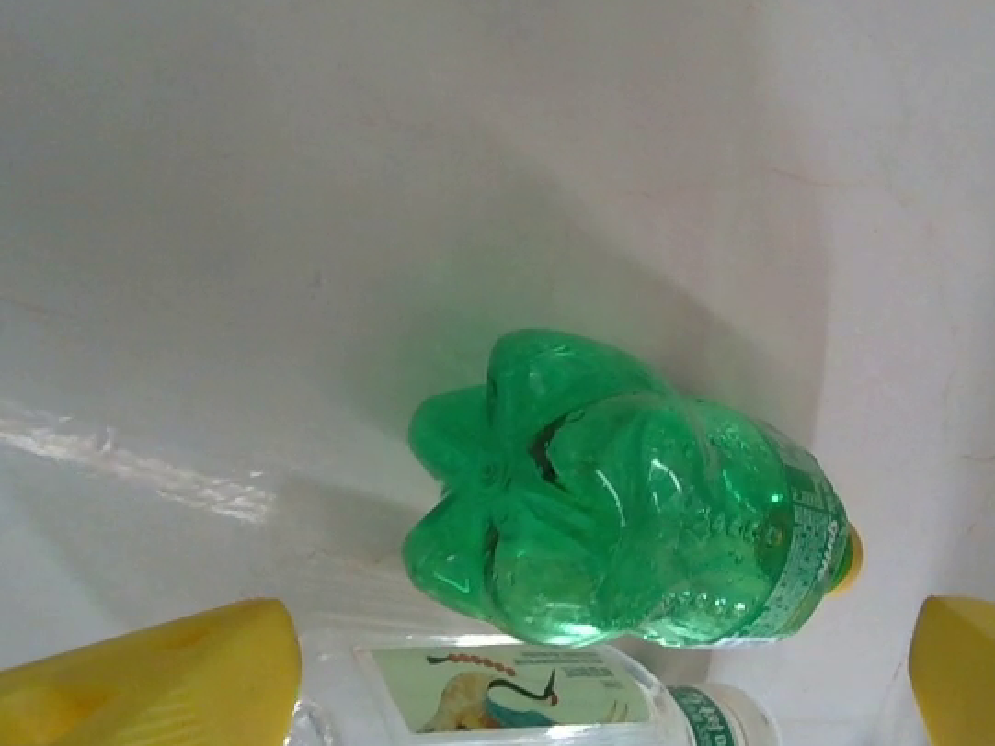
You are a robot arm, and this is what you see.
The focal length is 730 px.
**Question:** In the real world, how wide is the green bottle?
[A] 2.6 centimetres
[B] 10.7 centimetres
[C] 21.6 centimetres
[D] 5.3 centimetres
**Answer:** [D]

